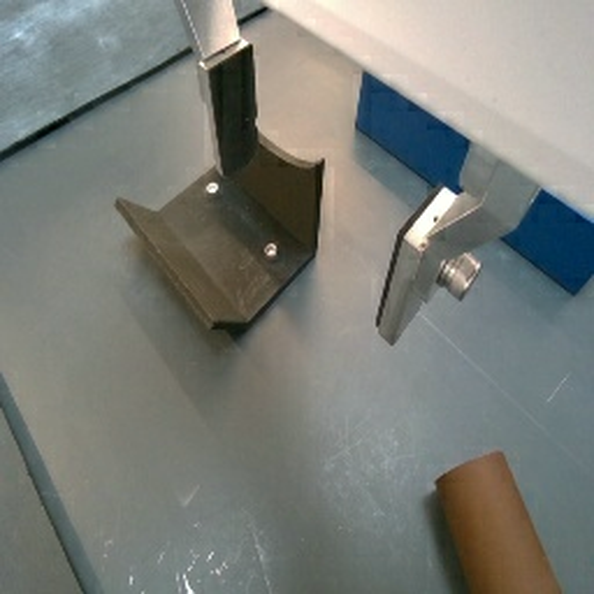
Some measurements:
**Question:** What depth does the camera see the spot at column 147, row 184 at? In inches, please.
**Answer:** 13.3

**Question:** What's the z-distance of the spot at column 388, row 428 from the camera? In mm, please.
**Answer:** 241

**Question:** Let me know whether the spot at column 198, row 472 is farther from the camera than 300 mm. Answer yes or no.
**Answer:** no

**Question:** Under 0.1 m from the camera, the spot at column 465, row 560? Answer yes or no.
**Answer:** no

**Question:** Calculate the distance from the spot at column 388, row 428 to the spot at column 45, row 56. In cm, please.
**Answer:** 41.6

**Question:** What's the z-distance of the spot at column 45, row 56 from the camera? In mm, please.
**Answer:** 361

